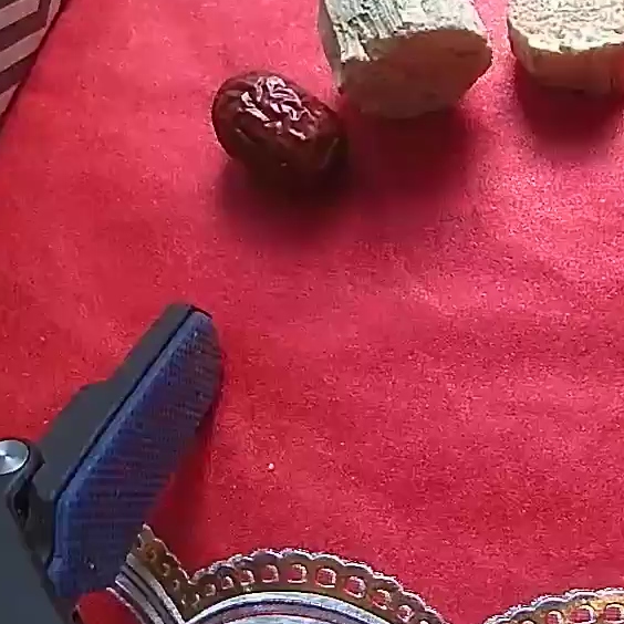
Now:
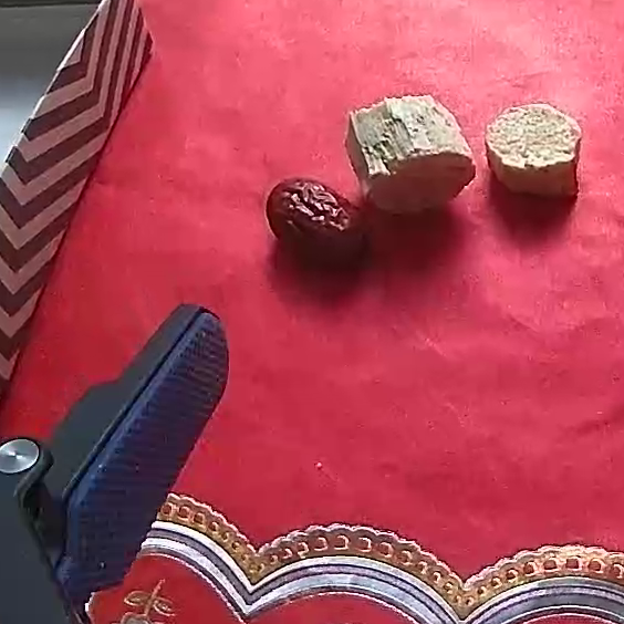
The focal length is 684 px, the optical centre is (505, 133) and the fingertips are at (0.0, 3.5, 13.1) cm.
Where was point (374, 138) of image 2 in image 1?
[350, 11]
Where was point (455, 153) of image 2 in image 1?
[461, 29]
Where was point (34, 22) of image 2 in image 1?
out of view
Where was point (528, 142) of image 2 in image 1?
[564, 18]
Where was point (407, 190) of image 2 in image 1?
[399, 84]
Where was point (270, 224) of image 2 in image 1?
[216, 133]
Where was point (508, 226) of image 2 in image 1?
[536, 132]
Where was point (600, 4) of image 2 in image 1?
out of view
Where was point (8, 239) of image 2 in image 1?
out of view
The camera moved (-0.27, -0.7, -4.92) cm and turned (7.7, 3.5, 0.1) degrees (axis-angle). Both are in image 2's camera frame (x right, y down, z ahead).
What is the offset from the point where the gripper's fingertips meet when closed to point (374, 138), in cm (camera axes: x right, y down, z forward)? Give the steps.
Match in image 1: (350, 11)
Lens distortion: small
Without the rotation = (350, 11) rotated by (-7.7, -3.5, -0.1) degrees = (308, 103)
Disparity in x = 308 - 374 = -66 px
Pixels from centre = 308 - 505 = -197 px
Depth = (focal length × move right - pixels from centre × move ahead) / disparity = (684 × (-0.27) - (-197) × (-4.92)) / (-66) = (-184.68 - 969.24) / (-66) = -1153.92 / (-66) = 17.5 cm
Right of the camera = (x - centre x) × depth / focal length = (374 - 505) × 17.5 / 684 = -3.4 cm
Down from the camera = (y - centre y) × depth / focal length = (138 - 133) × 17.5 / 684 = 0.1 cm
From the fingertips = (right, down, depth) - fingertips = (-3.4, 0.1, 17.5) - (0.0, 3.5, 13.1) = (-3.4, -3.4, 4.4) cm
If I closed now, would that point be between the fingertips? no
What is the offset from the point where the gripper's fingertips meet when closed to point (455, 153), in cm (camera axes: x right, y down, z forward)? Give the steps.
Match in image 1: (461, 29)
Lens distortion: small
Without the rotation = (461, 29) rotated by (-7.7, -3.5, -0.1) degrees = (419, 122)
Disparity in x = 419 - 455 = -36 px
Pixels from centre = 419 - 505 = -86 px
Depth = (focal length × move right - pixels from centre × move ahead) / disparity = (684 × (-0.27) - (-86) × (-4.92)) / (-36) = (-184.68 - 423.12) / (-36) = -607.8 / (-36) = 16.9 cm
Right of the camera = (x - centre x) × depth / focal length = (455 - 505) × 16.9 / 684 = -1.2 cm
Down from the camera = (y - centre y) × depth / focal length = (153 - 133) × 16.9 / 684 = 0.5 cm
From the fingertips = (right, down, depth) - fingertips = (-1.2, 0.5, 16.9) - (0.0, 3.5, 13.1) = (-1.2, -3.0, 3.8) cm
If I closed now, would that point be between the fingertips? no
